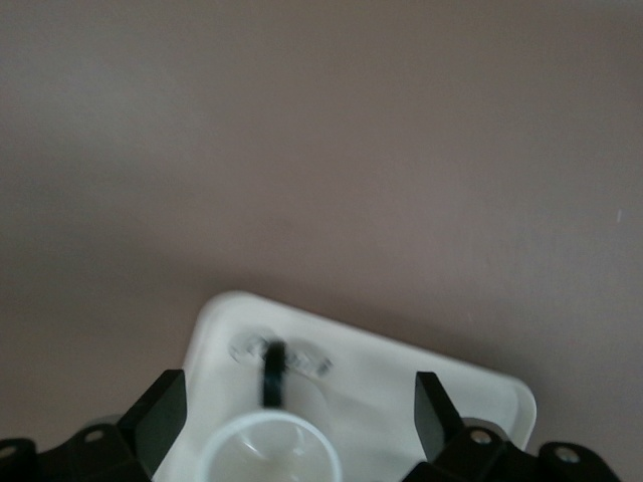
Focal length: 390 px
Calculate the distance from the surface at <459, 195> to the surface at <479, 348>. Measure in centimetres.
13.6
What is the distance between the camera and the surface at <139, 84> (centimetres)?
31.0
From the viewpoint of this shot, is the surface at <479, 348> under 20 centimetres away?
no
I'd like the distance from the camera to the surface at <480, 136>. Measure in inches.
12.8
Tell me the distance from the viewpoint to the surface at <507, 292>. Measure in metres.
0.338
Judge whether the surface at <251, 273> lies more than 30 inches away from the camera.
no
